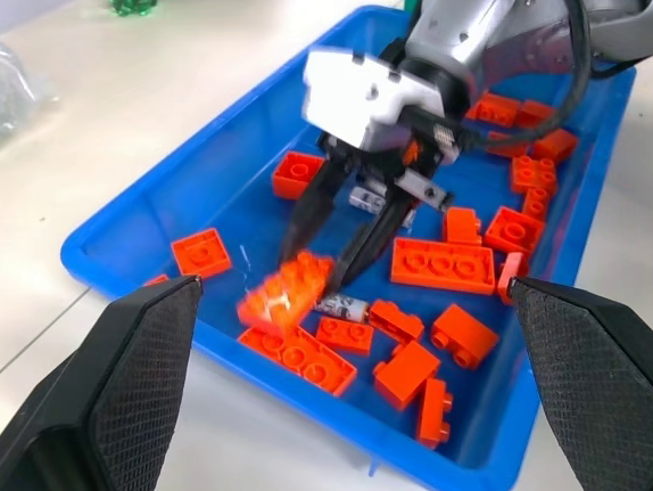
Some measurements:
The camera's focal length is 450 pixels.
Question: How far into the scene is the brick at (283, 291), counting from the camera? Tell me briefly.
Answer: From the lens, the brick at (283, 291) is about 23.6 centimeters away.

Question: How far is point (244, 182) from me, looking through this camera? Tell me briefly.
Answer: The depth of point (244, 182) is 32.6 centimeters.

Question: Work out how far the brick at (283, 291) is from point (374, 40). Tell me briefly.
Answer: Going straight from the brick at (283, 291) to point (374, 40) covers 28.4 centimeters.

Question: How distant is point (281, 313) from the battery at (341, 308)? Tell me briefly.
Answer: The actual distance between the battery at (341, 308) and point (281, 313) is close to 3.9 centimeters.

Question: Give me the depth of the battery at (341, 308). Tell me briefly.
Answer: In this image, the depth of the battery at (341, 308) is roughly 24.9 centimeters.

Question: Please compute the straight-line distance between point (427, 93) and point (244, 182). Tell me briefly.
Answer: Straight-line distance, point (427, 93) to point (244, 182): 17.0 centimeters.

Question: What's the z-distance of point (104, 237) from the camera? Tell me briefly.
Answer: The estimated depth of point (104, 237) from the camera is 23.9 centimeters.

